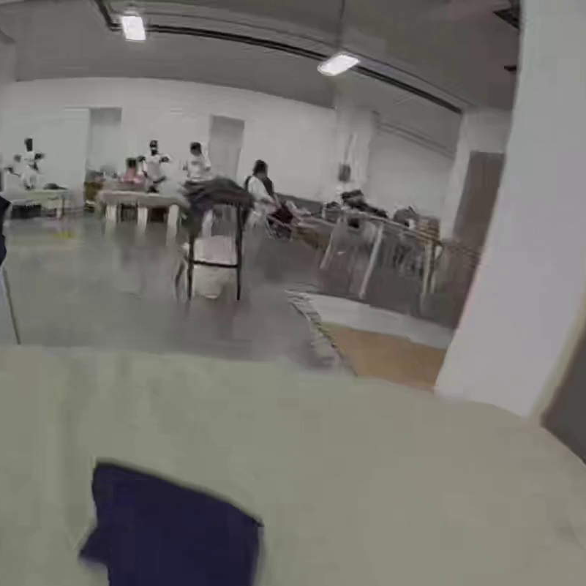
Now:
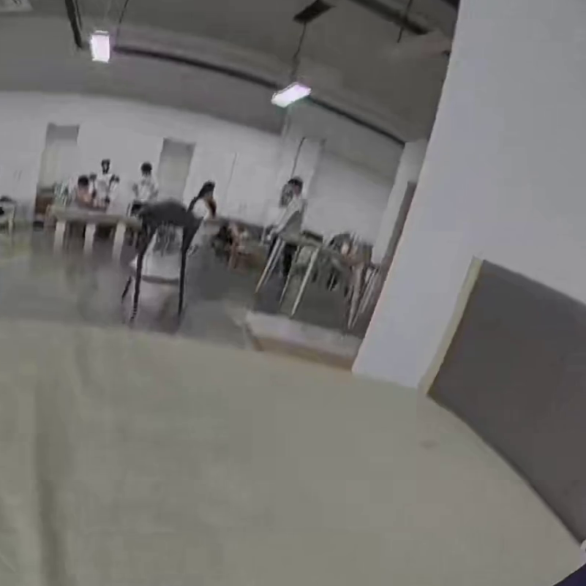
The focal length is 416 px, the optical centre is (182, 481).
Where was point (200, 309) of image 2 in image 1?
[261, 293]
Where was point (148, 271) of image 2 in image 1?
[202, 256]
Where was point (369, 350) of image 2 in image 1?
[462, 353]
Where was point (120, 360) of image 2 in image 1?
[129, 421]
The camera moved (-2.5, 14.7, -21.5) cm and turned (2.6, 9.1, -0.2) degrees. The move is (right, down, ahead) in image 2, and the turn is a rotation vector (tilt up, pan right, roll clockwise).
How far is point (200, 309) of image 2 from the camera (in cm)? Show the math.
Match in image 1: (261, 293)
Lens distortion: too large to triangulate
Depth by eye ≈ 315.9 cm
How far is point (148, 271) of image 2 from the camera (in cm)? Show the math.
Match in image 1: (202, 256)
Lens distortion: too large to triangulate
Depth by eye ≈ 262.8 cm
